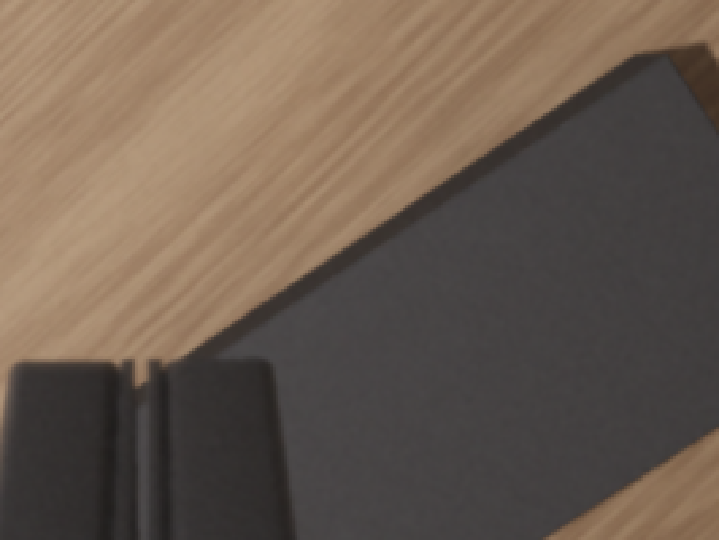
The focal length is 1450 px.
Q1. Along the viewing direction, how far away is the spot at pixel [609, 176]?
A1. 0.367 metres

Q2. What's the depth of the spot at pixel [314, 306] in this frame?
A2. 0.364 metres

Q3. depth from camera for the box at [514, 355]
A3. 0.371 metres

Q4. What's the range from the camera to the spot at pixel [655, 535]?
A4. 0.412 metres

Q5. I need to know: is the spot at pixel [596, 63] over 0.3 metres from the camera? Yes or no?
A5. yes

